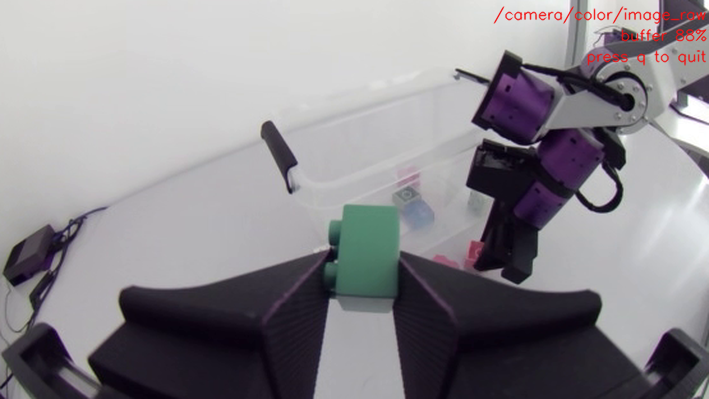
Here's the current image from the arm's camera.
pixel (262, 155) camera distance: 0.60m
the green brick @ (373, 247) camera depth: 0.09m
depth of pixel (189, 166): 0.61m
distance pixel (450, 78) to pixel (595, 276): 0.35m
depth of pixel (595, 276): 0.28m
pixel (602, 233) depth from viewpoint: 0.32m
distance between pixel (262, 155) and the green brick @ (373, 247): 0.56m
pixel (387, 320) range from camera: 0.30m
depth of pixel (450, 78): 0.38m
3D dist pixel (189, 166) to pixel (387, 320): 0.57m
